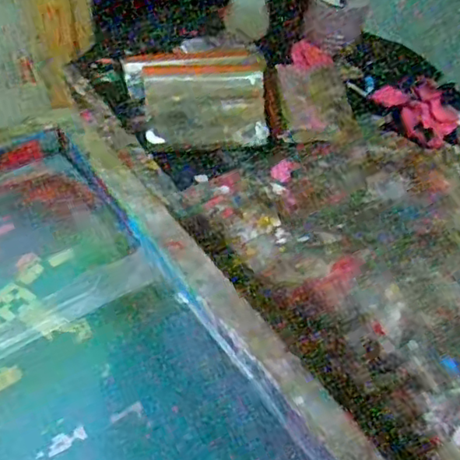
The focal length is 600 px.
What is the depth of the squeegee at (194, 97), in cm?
70.5
